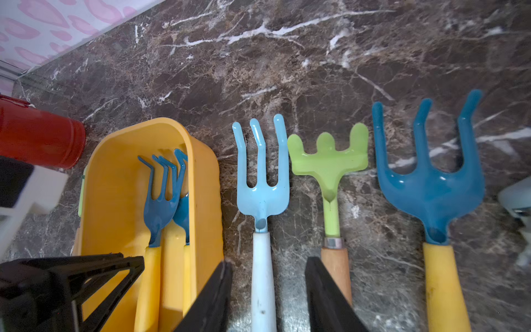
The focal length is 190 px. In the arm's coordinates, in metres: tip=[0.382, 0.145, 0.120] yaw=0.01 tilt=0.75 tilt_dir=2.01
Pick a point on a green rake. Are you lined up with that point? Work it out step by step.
Green rake: pixel (330, 160)
Where the gripper would land if it went straight down: (301, 240)
Offset right in the image ≈ 0.033 m
Offset up in the image ≈ 0.074 m
Image right, in the arm's axes = (cos(yaw), sin(yaw)) = (cos(0.01), sin(0.01)) = (1.000, 0.010)
Image up, in the arm's axes = (-sin(yaw), cos(yaw)) = (-0.010, 1.000)
Move = offset right · image right + offset up · image up = 0.033 · (1.000, 0.010) + 0.074 · (-0.010, 1.000) = (0.032, 0.074) m
Target = tip + move = (0.382, 0.145) + (0.032, 0.074) = (0.414, 0.219) m
Length of the move = √(0.032² + 0.074²) = 0.081 m
Lined up (within 0.02 m)? 0.081 ≥ 0.02, so no
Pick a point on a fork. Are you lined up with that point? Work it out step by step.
Fork: pixel (263, 195)
Where the gripper would land if it went straight down: (301, 240)
Offset right in the image ≈ -0.038 m
Offset up in the image ≈ 0.043 m
Image right, in the arm's axes = (cos(yaw), sin(yaw)) = (cos(0.01), sin(0.01)) = (1.000, 0.010)
Image up, in the arm's axes = (-sin(yaw), cos(yaw)) = (-0.010, 1.000)
Move = offset right · image right + offset up · image up = -0.038 · (1.000, 0.010) + 0.043 · (-0.010, 1.000) = (-0.038, 0.043) m
Target = tip + move = (0.382, 0.145) + (-0.038, 0.043) = (0.344, 0.188) m
Length of the move = √((-0.038)² + 0.043²) = 0.057 m
Lined up (within 0.02 m)? 0.057 ≥ 0.02, so no
